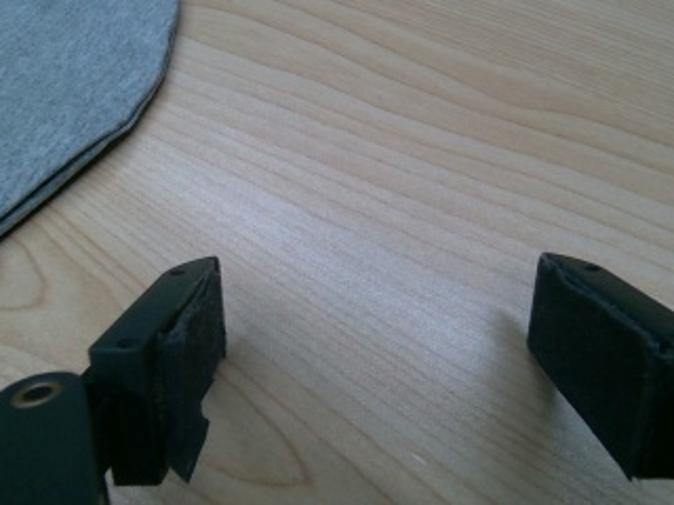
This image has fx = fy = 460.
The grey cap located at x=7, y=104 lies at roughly 14.4 cm from the camera.
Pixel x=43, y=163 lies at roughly 13.2 cm from the camera.
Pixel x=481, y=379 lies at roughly 9.9 cm from the camera.
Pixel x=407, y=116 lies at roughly 14.0 cm from the camera.
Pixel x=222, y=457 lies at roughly 9.2 cm from the camera.
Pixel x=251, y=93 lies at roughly 14.6 cm from the camera.
